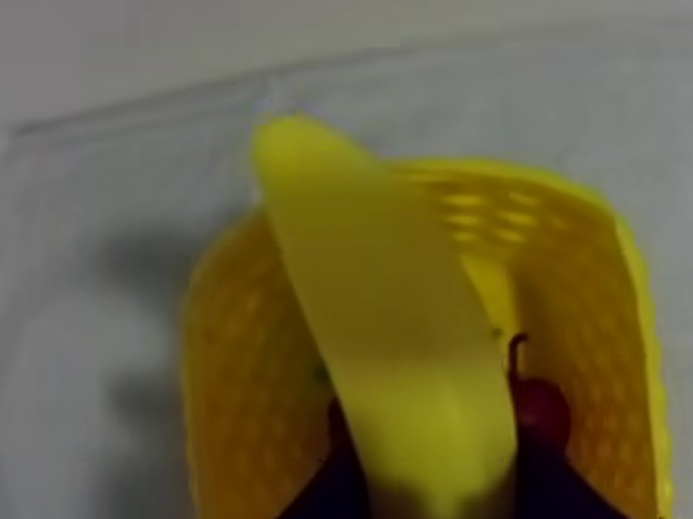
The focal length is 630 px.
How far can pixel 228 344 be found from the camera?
0.284m

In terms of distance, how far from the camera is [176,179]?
0.420 metres

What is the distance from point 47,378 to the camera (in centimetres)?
41.4

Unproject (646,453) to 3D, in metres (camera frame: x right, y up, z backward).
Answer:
(0.117, -0.078, -0.220)

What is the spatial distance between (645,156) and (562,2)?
0.363 feet

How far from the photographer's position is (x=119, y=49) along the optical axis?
38.7 cm

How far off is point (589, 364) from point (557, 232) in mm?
65

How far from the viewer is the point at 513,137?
37.0cm

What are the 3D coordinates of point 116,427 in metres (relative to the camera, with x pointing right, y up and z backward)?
(-0.158, -0.112, -0.394)

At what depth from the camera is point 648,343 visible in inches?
8.88

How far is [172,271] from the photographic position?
1.333 feet

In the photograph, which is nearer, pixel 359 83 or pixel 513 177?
pixel 513 177

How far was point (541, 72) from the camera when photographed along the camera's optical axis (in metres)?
0.373

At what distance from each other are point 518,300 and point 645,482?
0.129 metres

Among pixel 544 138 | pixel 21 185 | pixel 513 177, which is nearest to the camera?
pixel 513 177

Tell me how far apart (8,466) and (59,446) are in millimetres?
57

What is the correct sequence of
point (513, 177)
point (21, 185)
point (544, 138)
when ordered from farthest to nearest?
point (21, 185) → point (544, 138) → point (513, 177)

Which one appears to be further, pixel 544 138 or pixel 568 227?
pixel 544 138

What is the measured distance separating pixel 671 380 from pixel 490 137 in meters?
0.182

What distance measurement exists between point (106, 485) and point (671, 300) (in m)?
0.381

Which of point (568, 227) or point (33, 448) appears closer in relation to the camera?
point (568, 227)

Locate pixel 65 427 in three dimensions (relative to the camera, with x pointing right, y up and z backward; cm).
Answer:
(-20.2, -11.8, -40.4)

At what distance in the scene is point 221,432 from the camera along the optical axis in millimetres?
269
